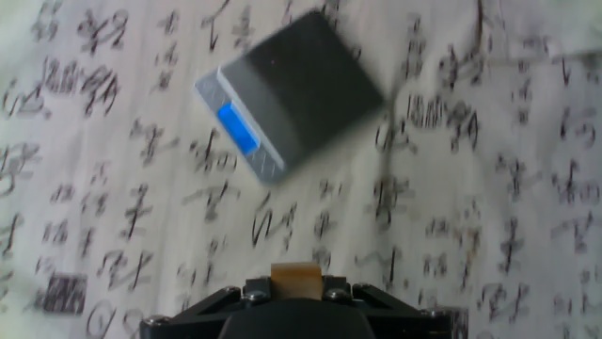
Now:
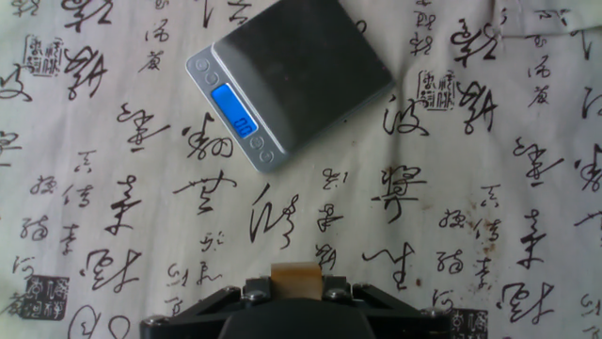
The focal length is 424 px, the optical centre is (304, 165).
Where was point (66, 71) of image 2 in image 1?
[82, 90]
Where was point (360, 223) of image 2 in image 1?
[353, 231]
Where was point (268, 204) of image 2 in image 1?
[269, 212]
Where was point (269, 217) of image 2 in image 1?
[270, 223]
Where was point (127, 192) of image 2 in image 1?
[140, 200]
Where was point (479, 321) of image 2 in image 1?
[460, 318]
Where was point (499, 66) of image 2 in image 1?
[484, 89]
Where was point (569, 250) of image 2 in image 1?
[544, 257]
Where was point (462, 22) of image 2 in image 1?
[450, 49]
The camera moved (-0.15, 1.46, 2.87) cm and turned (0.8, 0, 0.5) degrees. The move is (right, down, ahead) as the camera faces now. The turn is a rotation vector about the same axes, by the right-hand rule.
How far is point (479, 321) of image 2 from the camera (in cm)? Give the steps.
Match in image 1: (460, 318)
Lens distortion: small
Without the rotation = (460, 318) rotated by (-0.8, 0, -0.5) degrees = (462, 323)
Shift in x = 462 - 479 = -17 px
Pixels from centre = 462 - 304 = 158 px
Depth = (focal length × move right - pixels from centre × move ahead) / shift = (424 × (-0.15) - 158 × 2.87) / (-17) = (-63.6 - 453.46) / (-17) = -517.06 / (-17) = 30.4 cm
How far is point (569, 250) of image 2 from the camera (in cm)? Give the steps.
Match in image 1: (544, 257)
Lens distortion: small
Without the rotation = (544, 257) rotated by (-0.8, 0, -0.5) degrees = (546, 261)
Shift in x = 546 - 569 = -23 px
Pixels from centre = 546 - 304 = 242 px
Depth = (focal length × move right - pixels from centre × move ahead) / shift = (424 × (-0.15) - 242 × 2.87) / (-23) = (-63.6 - 694.54) / (-23) = -758.14 / (-23) = 33.0 cm
